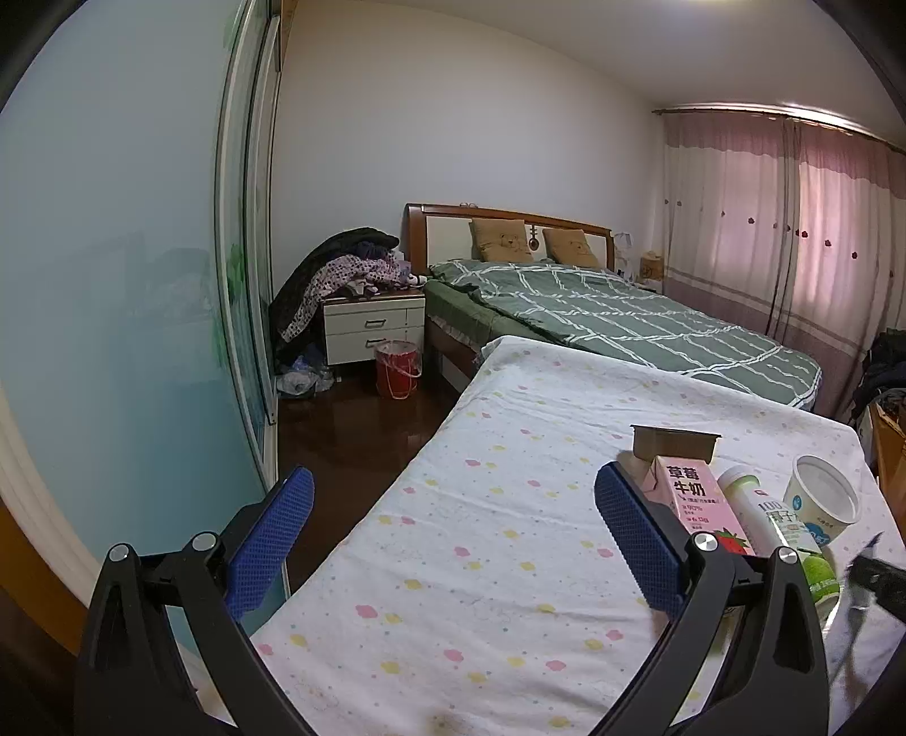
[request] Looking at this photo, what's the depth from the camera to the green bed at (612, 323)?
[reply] 1.45 m.
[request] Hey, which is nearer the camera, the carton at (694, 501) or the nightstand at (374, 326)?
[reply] The carton.
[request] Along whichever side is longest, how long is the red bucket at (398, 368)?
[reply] 0.34 m.
